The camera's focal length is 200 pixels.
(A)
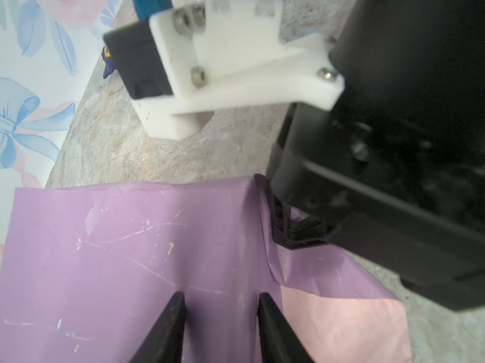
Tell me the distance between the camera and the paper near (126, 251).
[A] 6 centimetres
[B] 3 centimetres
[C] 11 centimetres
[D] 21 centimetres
[C]

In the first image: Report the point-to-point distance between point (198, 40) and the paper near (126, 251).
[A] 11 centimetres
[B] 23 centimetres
[A]

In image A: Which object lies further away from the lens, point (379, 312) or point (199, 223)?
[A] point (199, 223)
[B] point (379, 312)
[B]

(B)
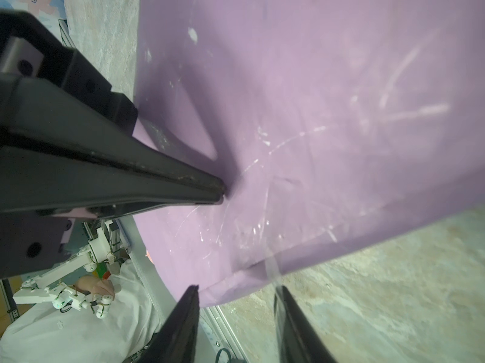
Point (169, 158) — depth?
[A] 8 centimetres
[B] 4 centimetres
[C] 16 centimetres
[A]

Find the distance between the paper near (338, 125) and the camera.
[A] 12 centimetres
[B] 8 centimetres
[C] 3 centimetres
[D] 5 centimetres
[D]

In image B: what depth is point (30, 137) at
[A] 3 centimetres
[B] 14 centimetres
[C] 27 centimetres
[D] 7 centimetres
[D]

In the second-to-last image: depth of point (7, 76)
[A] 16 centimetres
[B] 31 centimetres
[B]

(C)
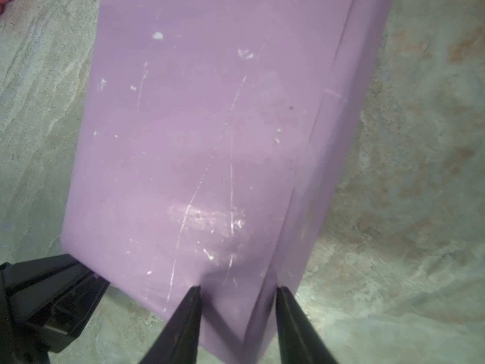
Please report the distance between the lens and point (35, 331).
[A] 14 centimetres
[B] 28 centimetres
[A]

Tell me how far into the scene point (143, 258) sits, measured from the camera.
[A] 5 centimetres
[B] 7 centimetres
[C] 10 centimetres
[C]

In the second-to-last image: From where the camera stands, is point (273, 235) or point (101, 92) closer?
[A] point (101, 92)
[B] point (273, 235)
[B]

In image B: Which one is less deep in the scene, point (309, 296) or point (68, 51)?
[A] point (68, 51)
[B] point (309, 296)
[A]

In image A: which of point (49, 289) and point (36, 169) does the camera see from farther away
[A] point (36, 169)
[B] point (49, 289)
[A]

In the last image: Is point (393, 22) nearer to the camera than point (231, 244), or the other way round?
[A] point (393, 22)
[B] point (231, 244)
[B]

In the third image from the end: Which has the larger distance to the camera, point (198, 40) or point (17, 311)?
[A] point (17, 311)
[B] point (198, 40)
[A]

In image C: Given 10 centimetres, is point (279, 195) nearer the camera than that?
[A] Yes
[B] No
[A]

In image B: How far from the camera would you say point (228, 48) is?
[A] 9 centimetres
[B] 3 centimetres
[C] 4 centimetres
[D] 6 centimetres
[D]

